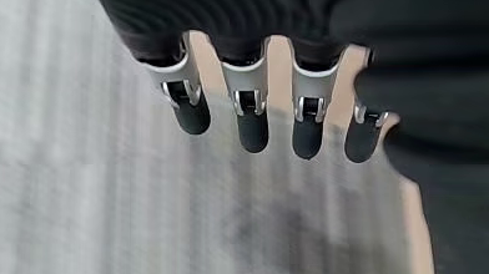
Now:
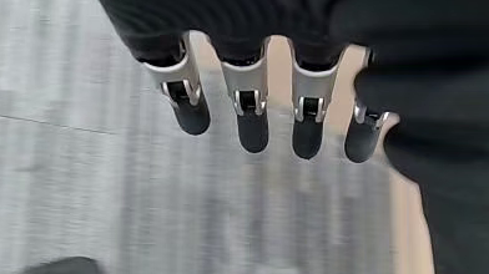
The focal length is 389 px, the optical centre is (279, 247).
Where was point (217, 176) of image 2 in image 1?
[198, 191]
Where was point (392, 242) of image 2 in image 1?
[404, 238]
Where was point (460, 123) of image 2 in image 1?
on the gripper
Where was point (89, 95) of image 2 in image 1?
[67, 130]
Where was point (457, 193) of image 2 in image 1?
on the gripper
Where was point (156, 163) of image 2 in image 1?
[135, 186]
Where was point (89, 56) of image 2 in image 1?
[66, 94]
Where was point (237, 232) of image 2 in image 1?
[223, 246]
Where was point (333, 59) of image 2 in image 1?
on the gripper
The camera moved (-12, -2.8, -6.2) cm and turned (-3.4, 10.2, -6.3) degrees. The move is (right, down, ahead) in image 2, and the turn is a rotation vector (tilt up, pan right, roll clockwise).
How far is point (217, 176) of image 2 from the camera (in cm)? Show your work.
In image 1: (198, 191)
Lens distortion: small
With the camera's turn undone = (198, 191) rotated by (3.4, -10.2, 6.3) degrees = (129, 150)
Shift in x = 129 - 217 = -88 px
Pixels from centre = 129 - 279 = -150 px
Depth = (focal length * move right - pixels from centre * move ahead) / shift = (389 * (-12) - (-150) * (-6.2)) / (-88) = (-4668 - 930) / (-88) = -5598 / (-88) = 63.6 cm
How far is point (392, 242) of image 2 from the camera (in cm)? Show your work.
In image 1: (404, 238)
Lens distortion: small
With the camera's turn undone = (404, 238) rotated by (3.4, -10.2, 6.3) degrees = (333, 225)
Shift in x = 333 - 392 = -59 px
Pixels from centre = 333 - 279 = 54 px
Depth = (focal length * move right - pixels from centre * move ahead) / shift = (389 * (-12) - 54 * (-6.2)) / (-59) = (-4668 - (-334.8)) / (-59) = -4333.2 / (-59) = 73.4 cm
